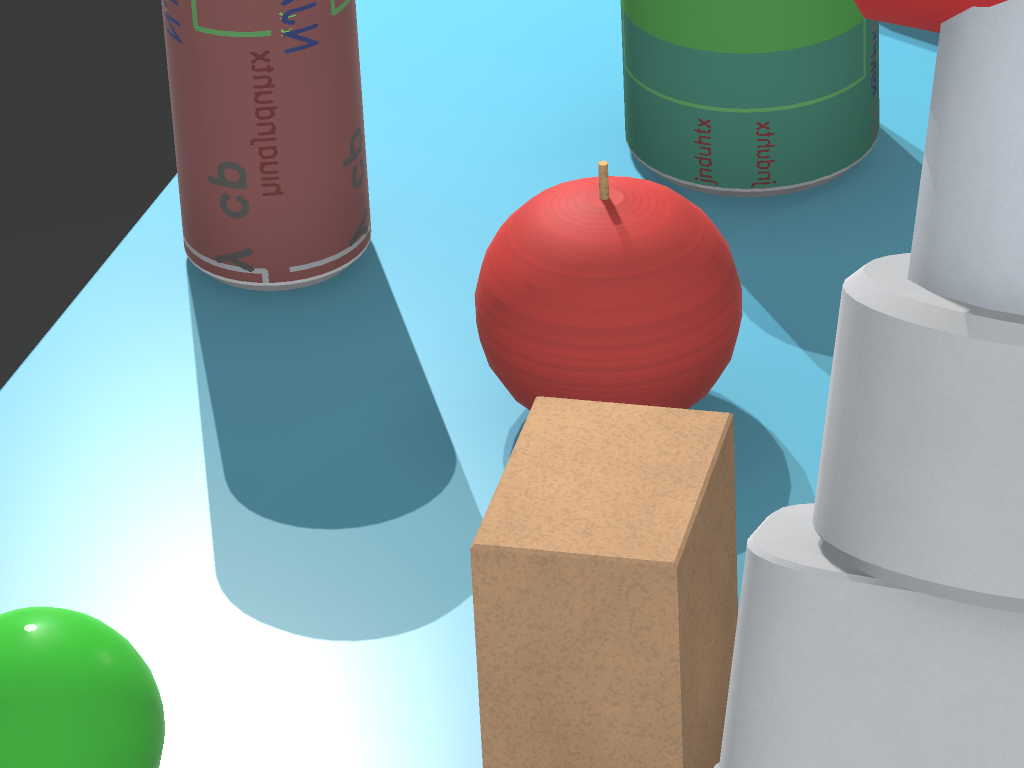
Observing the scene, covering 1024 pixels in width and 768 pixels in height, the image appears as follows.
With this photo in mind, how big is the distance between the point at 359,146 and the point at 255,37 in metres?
0.055

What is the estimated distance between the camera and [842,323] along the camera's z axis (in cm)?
75.6

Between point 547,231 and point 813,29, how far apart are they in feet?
0.472

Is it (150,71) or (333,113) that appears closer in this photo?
(333,113)

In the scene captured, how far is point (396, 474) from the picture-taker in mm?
1231

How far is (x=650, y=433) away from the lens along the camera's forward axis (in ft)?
3.506

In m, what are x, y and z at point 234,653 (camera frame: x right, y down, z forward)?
(-0.069, 0.067, 1.164)

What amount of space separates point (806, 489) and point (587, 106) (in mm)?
221

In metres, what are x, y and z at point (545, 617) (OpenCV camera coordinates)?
(0.007, 0.051, 1.038)

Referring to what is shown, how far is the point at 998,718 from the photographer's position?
0.748 m

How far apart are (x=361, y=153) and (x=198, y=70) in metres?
0.057

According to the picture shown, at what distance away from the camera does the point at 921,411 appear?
73.7 cm

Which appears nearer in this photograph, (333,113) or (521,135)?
(333,113)

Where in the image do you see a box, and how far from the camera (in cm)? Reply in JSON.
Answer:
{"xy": [608, 589], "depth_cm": 103.0}

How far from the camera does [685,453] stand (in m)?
1.061

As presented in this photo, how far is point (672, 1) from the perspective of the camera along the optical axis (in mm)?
1320

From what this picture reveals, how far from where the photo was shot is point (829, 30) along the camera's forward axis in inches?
52.10

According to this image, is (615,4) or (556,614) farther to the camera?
(615,4)
